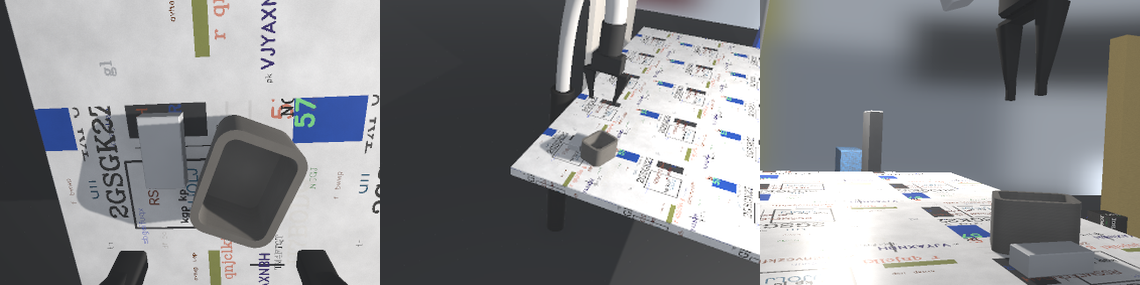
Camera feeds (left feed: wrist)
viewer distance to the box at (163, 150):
24.4 cm
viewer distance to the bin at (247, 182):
26.1 cm
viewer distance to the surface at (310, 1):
21.3 cm
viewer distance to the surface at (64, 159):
28.3 cm
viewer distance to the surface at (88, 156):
27.8 cm
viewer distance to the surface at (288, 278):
29.0 cm
